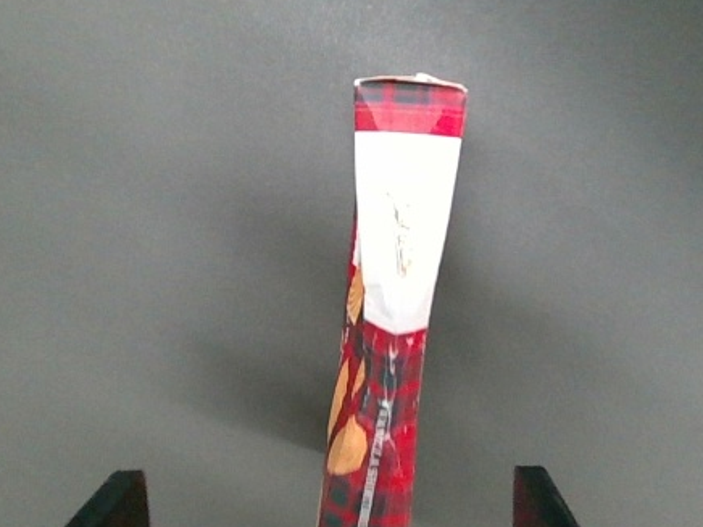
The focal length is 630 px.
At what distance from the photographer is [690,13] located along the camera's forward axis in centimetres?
30.5

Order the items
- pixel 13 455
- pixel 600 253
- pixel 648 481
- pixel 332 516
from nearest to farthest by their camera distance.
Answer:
pixel 332 516, pixel 600 253, pixel 648 481, pixel 13 455

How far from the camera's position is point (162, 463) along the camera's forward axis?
1.263 feet

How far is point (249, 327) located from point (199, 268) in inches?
1.73

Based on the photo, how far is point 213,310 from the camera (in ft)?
1.184

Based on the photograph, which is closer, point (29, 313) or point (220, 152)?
point (220, 152)

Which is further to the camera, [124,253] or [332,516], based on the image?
[124,253]

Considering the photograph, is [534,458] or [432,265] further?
[534,458]

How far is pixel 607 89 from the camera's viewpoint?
1.037 feet

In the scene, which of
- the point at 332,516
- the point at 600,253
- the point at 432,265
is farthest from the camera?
the point at 600,253

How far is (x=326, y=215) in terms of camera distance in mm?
343

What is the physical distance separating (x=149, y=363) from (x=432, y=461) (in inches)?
6.99

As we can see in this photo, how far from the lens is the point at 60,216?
14.09 inches

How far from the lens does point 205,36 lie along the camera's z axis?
33.0cm

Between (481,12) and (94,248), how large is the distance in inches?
9.72

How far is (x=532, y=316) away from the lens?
0.344 m

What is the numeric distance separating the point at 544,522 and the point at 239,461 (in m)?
0.290

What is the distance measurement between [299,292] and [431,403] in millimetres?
100

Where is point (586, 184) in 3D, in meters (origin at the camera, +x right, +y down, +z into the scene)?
(0.124, -0.042, 0.327)

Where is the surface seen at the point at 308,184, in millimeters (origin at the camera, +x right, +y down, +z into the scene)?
(-23, -43, 341)

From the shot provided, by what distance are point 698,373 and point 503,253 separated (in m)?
0.130

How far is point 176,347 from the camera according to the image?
14.49 inches

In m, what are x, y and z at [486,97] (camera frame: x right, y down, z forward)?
(0.070, -0.086, 0.323)
